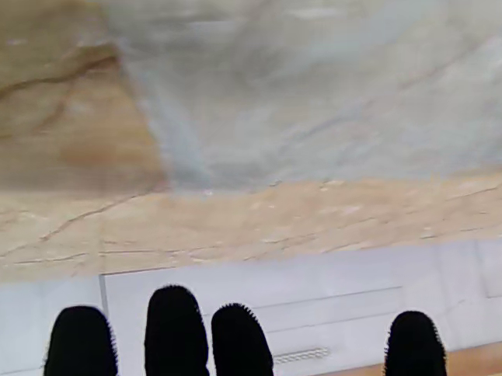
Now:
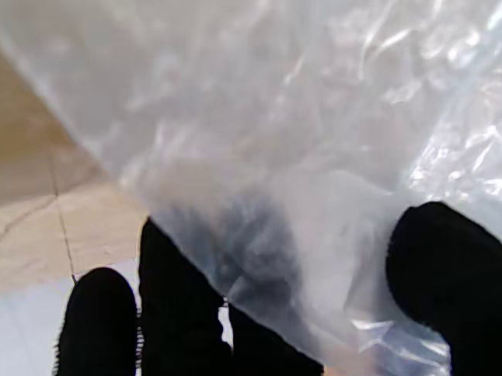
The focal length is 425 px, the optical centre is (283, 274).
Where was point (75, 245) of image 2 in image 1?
[113, 247]
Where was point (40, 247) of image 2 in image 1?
[86, 244]
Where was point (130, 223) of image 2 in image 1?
[164, 237]
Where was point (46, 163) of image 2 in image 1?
[117, 177]
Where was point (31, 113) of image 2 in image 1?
[121, 141]
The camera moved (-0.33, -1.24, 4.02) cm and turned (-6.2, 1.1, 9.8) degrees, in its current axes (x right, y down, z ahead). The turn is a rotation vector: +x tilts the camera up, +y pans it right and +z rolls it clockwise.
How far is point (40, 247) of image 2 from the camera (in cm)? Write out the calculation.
Match in image 1: (86, 244)
Lens distortion: small
With the camera's turn undone = (86, 244) rotated by (6.2, -1.1, -9.8) degrees = (68, 233)
Disparity in x = 68 - 40 = 28 px
Pixels from centre = 68 - 283 = -215 px
Depth = (focal length × move right - pixels from centre × move ahead) / disparity = (425 × (-0.33) - (-215) × 4.02) / 28 = (-140.25 - (-864.3)) / 28 = 724.05 / 28 = 25.9 cm
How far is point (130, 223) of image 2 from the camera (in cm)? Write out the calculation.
Match in image 1: (164, 237)
Lens distortion: small
With the camera's turn undone = (164, 237) rotated by (6.2, -1.1, -9.8) degrees = (145, 212)
Disparity in x = 145 - 130 = 15 px
Pixels from centre = 145 - 283 = -138 px
Depth = (focal length × move right - pixels from centre × move ahead) / disparity = (425 × (-0.33) - (-138) × 4.02) / 15 = (-140.25 - (-554.76)) / 15 = 414.51 / 15 = 27.6 cm
